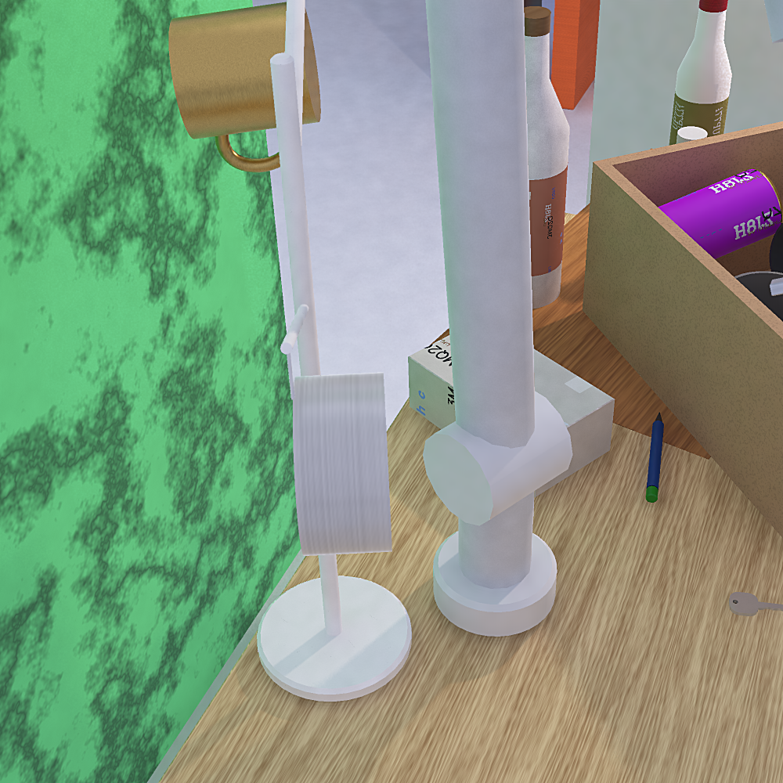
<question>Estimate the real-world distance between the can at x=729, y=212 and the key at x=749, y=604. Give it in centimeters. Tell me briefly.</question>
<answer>Roughly 38.1 cm in a straight line.</answer>
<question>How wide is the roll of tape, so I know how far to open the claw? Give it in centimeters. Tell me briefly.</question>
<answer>Looks like 4.8 cm.</answer>
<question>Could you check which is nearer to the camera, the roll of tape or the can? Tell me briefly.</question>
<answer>The roll of tape is the nearer one.</answer>
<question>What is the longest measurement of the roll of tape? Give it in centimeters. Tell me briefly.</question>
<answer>I'd put the roll of tape at 9.5 cm.</answer>
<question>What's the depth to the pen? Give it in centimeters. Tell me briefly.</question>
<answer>Around 110.0 cm.</answer>
